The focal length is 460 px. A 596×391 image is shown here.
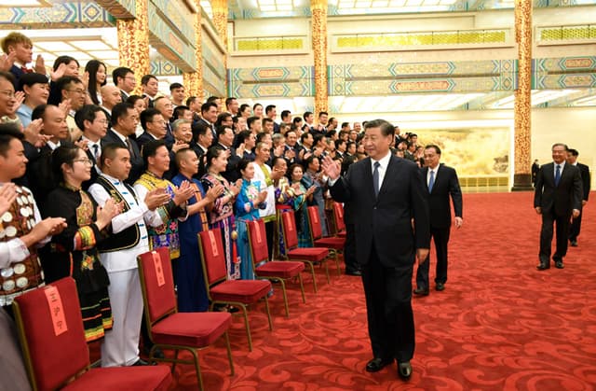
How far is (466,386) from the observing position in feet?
7.90

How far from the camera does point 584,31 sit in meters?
14.4

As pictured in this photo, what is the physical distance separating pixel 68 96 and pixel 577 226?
635 centimetres

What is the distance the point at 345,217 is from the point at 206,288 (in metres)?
2.20

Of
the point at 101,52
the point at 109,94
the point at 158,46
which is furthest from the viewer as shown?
the point at 101,52

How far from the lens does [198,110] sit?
5.79 m

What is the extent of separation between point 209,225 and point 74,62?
1.58 metres

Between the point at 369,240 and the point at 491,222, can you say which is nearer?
the point at 369,240

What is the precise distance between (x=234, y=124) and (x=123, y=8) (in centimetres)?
249

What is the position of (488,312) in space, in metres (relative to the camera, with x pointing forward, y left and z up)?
(3.62, -1.50, -0.91)

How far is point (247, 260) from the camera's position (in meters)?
4.14

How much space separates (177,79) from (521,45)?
411 inches

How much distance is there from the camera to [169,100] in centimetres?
387

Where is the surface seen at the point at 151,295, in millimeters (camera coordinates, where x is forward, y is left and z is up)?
(2320, 739, -502)

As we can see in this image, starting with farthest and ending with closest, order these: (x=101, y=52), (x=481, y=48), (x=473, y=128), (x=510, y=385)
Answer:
(x=473, y=128), (x=481, y=48), (x=101, y=52), (x=510, y=385)

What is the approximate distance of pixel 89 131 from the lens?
8.95ft

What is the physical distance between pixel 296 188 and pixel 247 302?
2.18 meters

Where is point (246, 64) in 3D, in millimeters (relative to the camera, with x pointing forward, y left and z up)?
(14477, 1624, 4096)

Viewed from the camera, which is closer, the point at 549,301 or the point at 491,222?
the point at 549,301

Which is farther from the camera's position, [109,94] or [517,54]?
[517,54]

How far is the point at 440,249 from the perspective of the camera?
4.33 meters

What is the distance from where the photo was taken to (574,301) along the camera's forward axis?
3.83m

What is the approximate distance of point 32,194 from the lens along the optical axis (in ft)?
6.79
